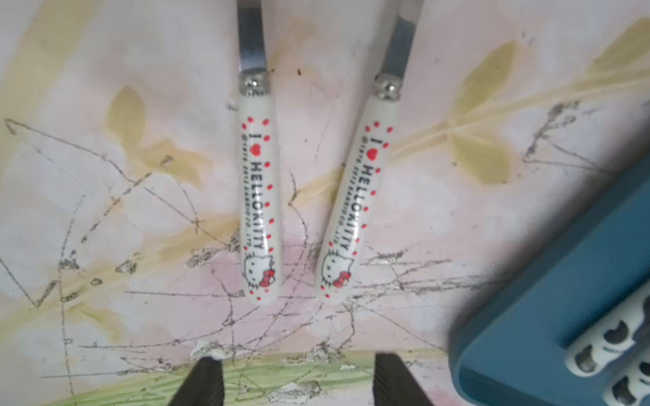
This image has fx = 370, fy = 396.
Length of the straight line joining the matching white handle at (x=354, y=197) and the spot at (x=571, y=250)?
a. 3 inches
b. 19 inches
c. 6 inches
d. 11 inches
a. 3 inches
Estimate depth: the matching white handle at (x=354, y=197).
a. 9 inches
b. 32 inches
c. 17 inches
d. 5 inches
d. 5 inches
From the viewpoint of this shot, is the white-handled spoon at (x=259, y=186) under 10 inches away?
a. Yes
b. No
a. Yes
